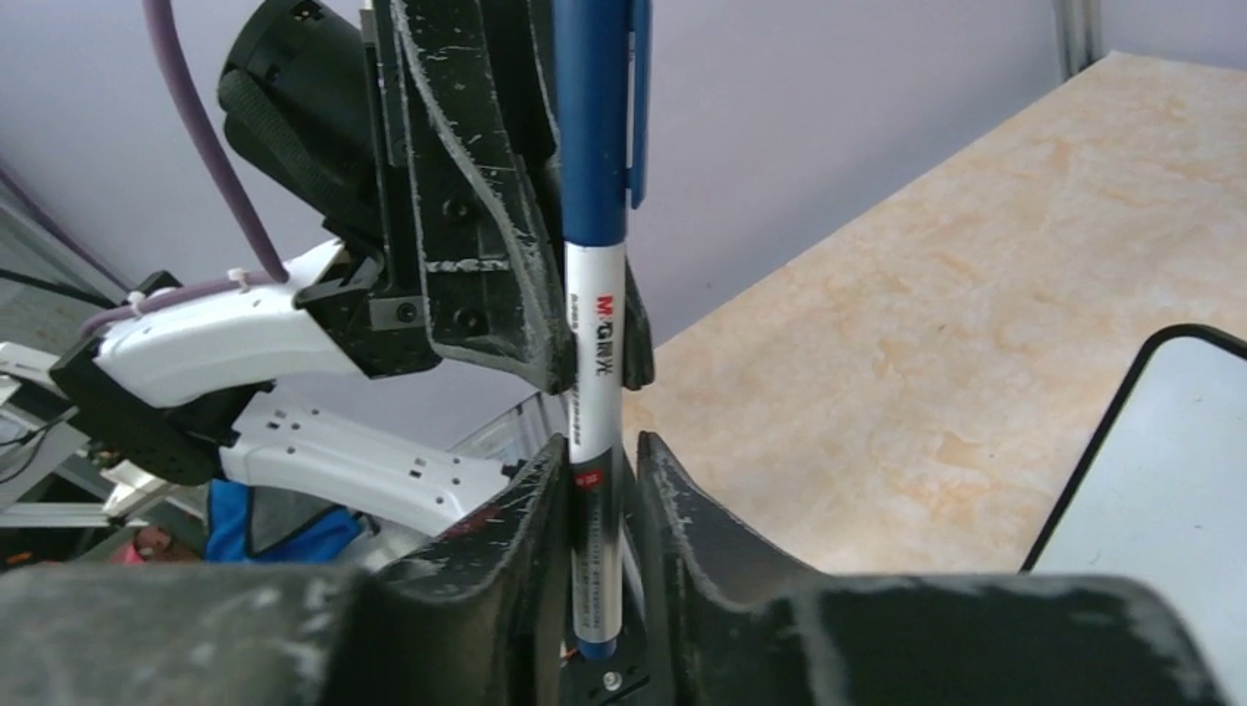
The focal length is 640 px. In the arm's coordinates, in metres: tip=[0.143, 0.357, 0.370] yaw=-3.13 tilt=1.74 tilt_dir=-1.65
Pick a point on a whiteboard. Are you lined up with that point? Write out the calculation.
Whiteboard: pixel (1149, 515)
Going straight down, the gripper lands: below the image
Error right in the image ≈ 0.160 m
Error up in the image ≈ 0.075 m
Image right, in the arm's axes = (cos(yaw), sin(yaw)) = (cos(-3.13), sin(-3.13)) = (-1.000, -0.012)
Image up, in the arm's axes = (-sin(yaw), cos(yaw)) = (0.012, -1.000)
Move = error right × image right + error up × image up = 0.160 × (-1.000, -0.012) + 0.075 × (0.012, -1.000) = (-0.159, -0.077) m
Target = tip + move = (0.143, 0.357) + (-0.159, -0.077) = (-0.016, 0.280) m
Distance to move = √((-0.159)² + (-0.077)²) = 0.177 m
Lined up (within 0.02 m)? 0.177 ≥ 0.02, so no
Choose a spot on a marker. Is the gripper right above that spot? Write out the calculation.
Marker: pixel (594, 62)
Going straight down, the gripper lands: below the image
Error right in the image ≈ 0.038 m
Error up in the image ≈ -0.006 m (as if seen from straight overhead; perspective puts the point's pixel above the landing spot)
Image right, in the arm's axes = (cos(yaw), sin(yaw)) = (cos(-3.13), sin(-3.13)) = (-1.000, -0.012)
Image up, in the arm's axes = (-sin(yaw), cos(yaw)) = (0.012, -1.000)
Move = error right × image right + error up × image up = 0.038 × (-1.000, -0.012) + (-0.006) × (0.012, -1.000) = (-0.038, 0.006) m
Target = tip + move = (0.143, 0.357) + (-0.038, 0.006) = (0.105, 0.363) m
Distance to move = √((-0.038)² + 0.006²) = 0.038 m
Lined up (within 0.02 m)? 0.038 ≥ 0.02, so no
